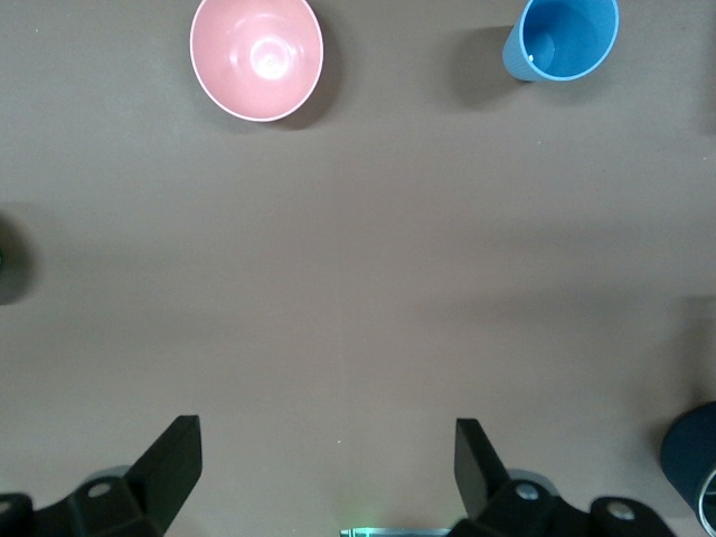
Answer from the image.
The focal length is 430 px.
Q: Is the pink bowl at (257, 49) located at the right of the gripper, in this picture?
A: nope
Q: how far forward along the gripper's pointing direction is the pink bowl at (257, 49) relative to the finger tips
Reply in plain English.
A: The along-axis distance from the fingertips to the pink bowl at (257, 49) works out to 33.9 centimeters.
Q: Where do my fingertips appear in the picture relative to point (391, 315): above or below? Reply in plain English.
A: The fingertips appear below point (391, 315) in the picture.
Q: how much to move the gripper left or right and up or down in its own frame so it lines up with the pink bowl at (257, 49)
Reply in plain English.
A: In the tool frame, pointing the fingers straight at the pink bowl at (257, 49) calls for a shift of 9.8 centimeters left and 26.3 centimeters up.
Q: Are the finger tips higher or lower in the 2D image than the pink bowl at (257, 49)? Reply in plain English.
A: In the 2D image, the finger tips appear lower than the pink bowl at (257, 49).
